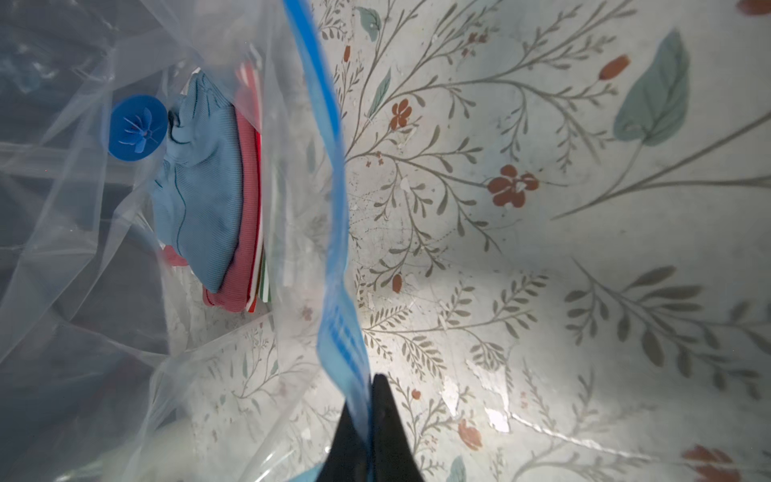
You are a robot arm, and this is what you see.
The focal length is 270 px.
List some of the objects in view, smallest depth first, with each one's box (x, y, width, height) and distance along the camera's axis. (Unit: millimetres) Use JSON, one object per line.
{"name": "red folded cloth", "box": [203, 90, 56, 222], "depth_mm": 231}
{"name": "blue folded cloth", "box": [152, 73, 91, 220], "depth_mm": 255}

